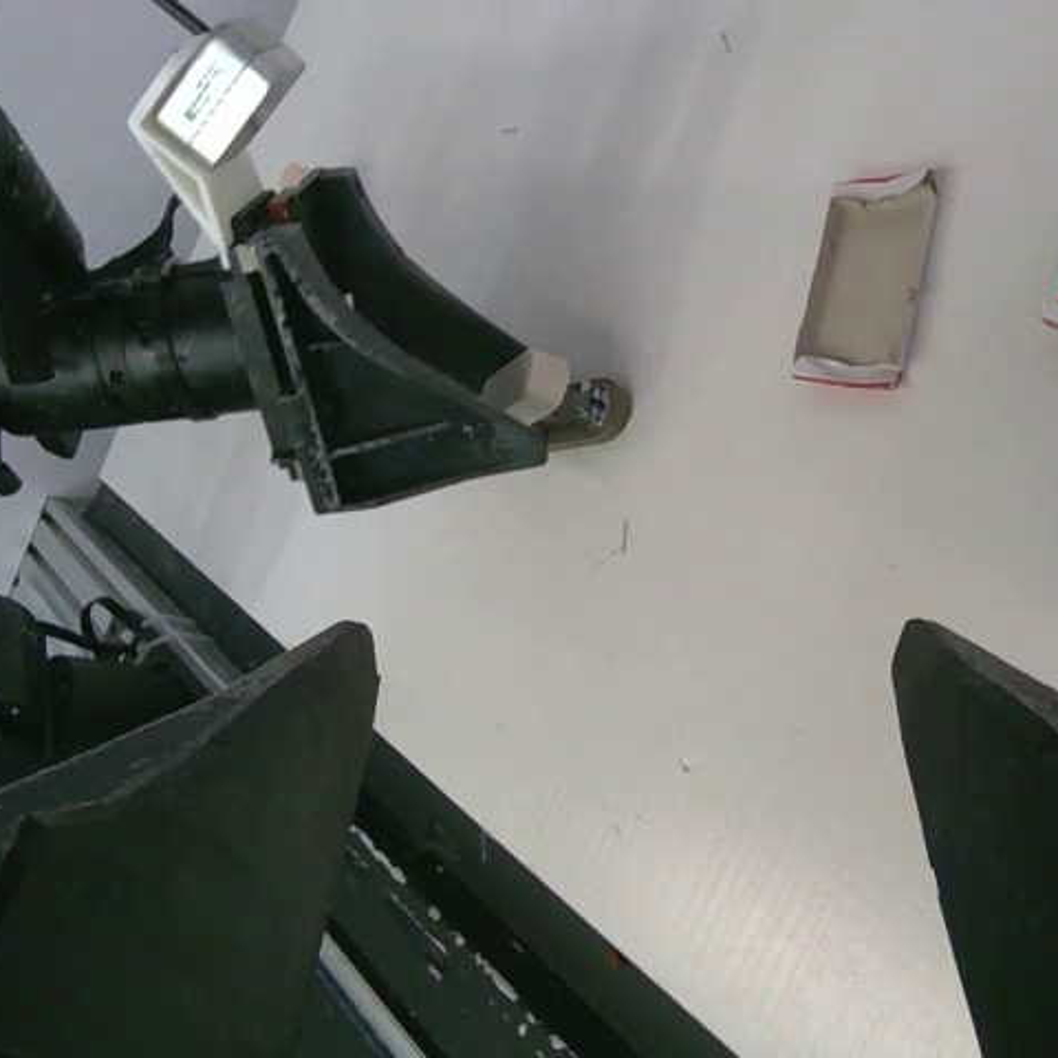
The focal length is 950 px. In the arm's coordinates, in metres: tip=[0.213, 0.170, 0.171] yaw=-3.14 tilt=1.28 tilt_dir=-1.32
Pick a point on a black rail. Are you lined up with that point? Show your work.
Black rail: pixel (430, 816)
Going straight down, the gripper lands at: (997, 720)
Gap right in the image ≈ -0.248 m
Gap up in the image ≈ -0.026 m
Image right, in the arm's axes = (cos(yaw), sin(yaw)) = (cos(-3.14), sin(-3.14)) = (-1.000, -0.002)
Image up, in the arm's axes = (-sin(yaw), cos(yaw)) = (0.002, -1.000)
Move = gap right × image right + gap up × image up = -0.248 × (-1.000, -0.002) + (-0.026) × (0.002, -1.000) = (0.248, 0.026) m
Target = tip + move = (0.213, 0.170) + (0.248, 0.026) = (0.461, 0.196) m
Distance to move = √(0.248² + 0.026²) = 0.249 m
Lined up (within 0.02 m)? 0.249 ≥ 0.02, so no
